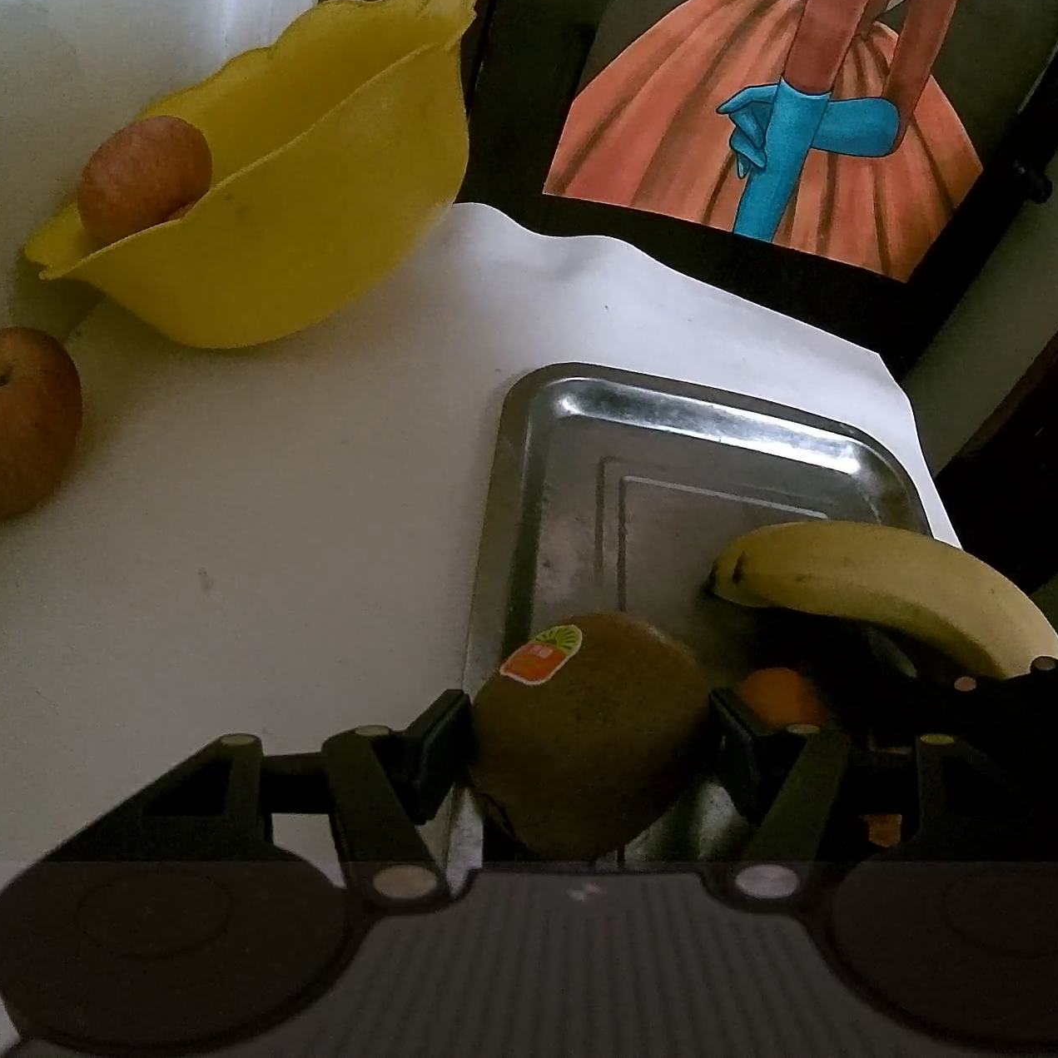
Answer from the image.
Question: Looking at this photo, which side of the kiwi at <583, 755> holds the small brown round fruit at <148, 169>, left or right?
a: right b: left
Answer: b

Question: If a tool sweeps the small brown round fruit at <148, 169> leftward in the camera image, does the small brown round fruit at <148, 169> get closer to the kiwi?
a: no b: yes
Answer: a

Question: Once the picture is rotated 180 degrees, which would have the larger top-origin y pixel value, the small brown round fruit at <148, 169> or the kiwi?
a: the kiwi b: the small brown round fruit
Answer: b

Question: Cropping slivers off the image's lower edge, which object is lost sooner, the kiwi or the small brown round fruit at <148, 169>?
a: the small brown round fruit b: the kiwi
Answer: b

